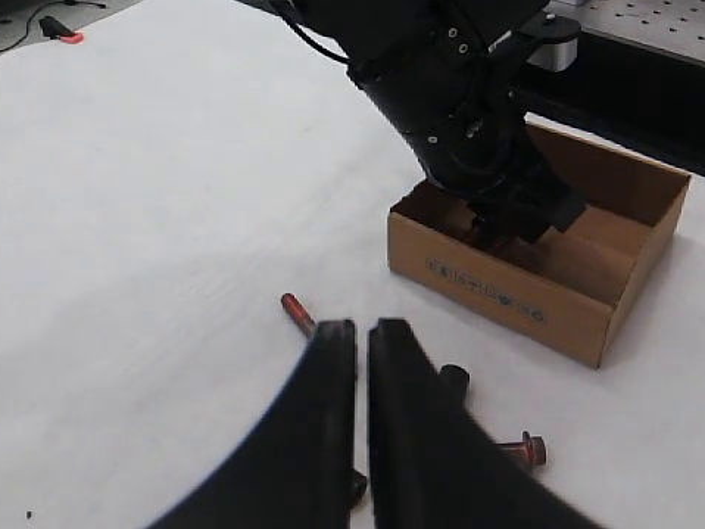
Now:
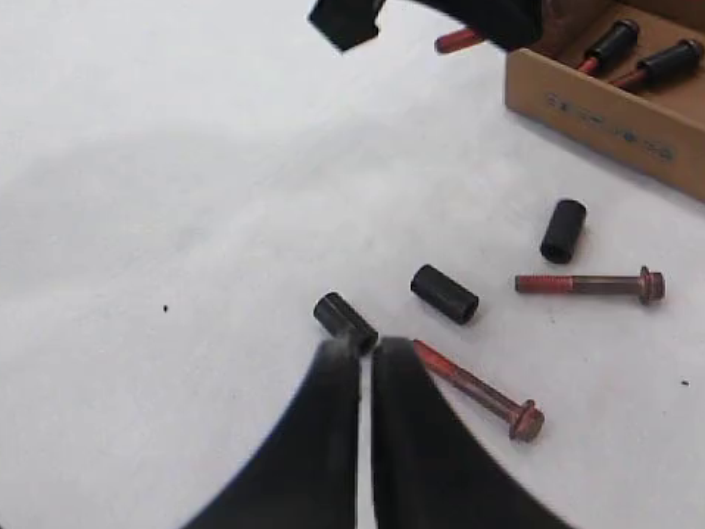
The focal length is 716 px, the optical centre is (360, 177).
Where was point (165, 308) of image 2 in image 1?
[29, 515]
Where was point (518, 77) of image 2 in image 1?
[399, 243]
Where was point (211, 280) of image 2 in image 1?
[82, 476]
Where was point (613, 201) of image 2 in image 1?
[493, 362]
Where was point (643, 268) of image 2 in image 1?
[525, 433]
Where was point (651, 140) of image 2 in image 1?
[523, 303]
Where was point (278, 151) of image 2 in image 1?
[162, 323]
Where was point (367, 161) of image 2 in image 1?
[254, 331]
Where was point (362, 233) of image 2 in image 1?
[248, 411]
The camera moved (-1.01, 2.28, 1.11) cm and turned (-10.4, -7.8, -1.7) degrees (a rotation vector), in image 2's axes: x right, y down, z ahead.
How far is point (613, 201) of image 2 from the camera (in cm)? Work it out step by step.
Match in image 1: (493, 362)
Lens distortion: small
Corrected for the turn = (493, 362) rotated by (10.4, 7.8, 1.7) degrees = (588, 237)
Shift in y = 237 - 201 = 36 px
Pixels from centre = 237 - 177 = 60 px
Depth = (focal length × move down - pixels from centre × move ahead) / shift = (716 × 2.28 - 60 × 1.11) / 36 = (1632.48 - 66.6) / 36 = 1565.88 / 36 = 43.5 cm
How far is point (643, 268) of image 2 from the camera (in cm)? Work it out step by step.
Match in image 1: (525, 433)
Lens distortion: small
Corrected for the turn = (525, 433) rotated by (10.4, 7.8, 1.7) degrees = (615, 307)
Shift in y = 307 - 268 = 39 px
Pixels from centre = 307 - 177 = 130 px
Depth = (focal length × move down - pixels from centre × move ahead) / shift = (716 × 2.28 - 130 × 1.11) / 39 = (1632.48 - 144.3) / 39 = 1488.18 / 39 = 38.2 cm
